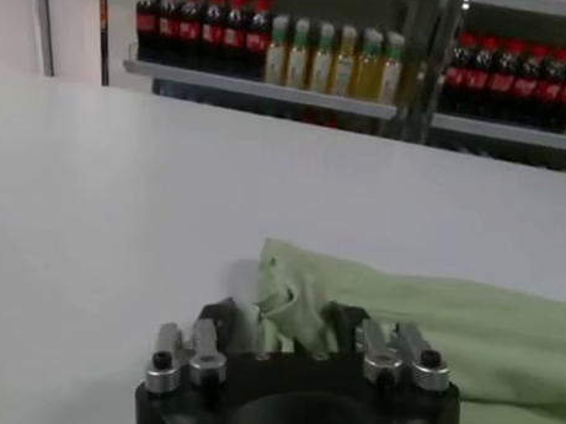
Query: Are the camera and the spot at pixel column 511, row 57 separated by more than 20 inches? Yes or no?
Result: Yes
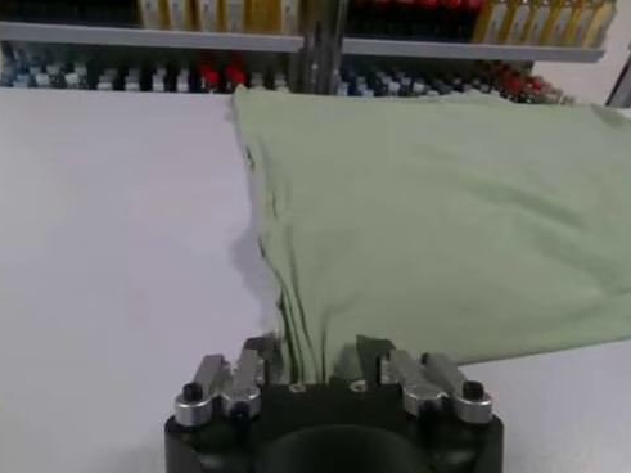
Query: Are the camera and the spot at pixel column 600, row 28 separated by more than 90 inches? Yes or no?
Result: No
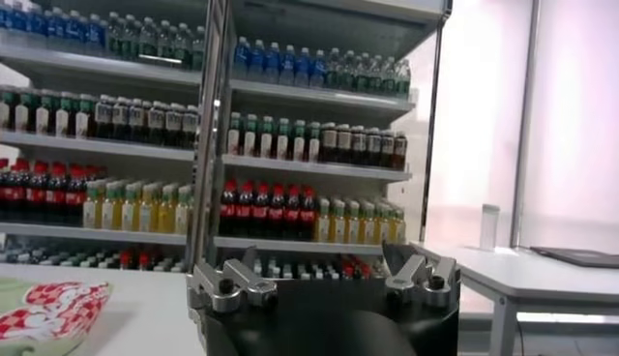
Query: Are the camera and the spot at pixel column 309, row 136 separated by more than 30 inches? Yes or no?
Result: Yes
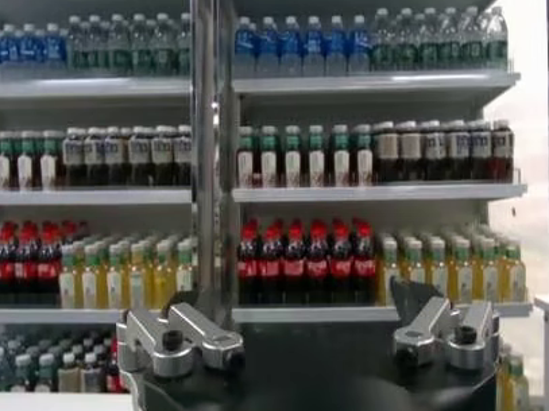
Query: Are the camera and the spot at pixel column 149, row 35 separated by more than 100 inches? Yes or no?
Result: No
